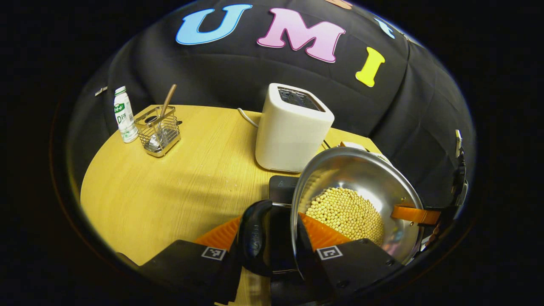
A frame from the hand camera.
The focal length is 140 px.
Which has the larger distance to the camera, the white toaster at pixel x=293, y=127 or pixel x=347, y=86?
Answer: Pixel x=347, y=86, I'd say.
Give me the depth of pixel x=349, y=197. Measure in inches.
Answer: Approximately 8.3 in.
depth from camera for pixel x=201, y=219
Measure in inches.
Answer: Approximately 7.2 in.
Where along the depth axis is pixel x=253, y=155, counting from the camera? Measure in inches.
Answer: Maybe 13.3 in.
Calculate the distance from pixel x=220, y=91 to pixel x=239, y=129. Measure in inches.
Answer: roughly 11.6 in
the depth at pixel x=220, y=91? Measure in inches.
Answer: The depth is 20.5 in.
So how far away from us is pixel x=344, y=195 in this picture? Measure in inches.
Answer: 8.3 in, roughly.
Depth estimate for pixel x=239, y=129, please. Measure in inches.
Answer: It's about 16.2 in away.
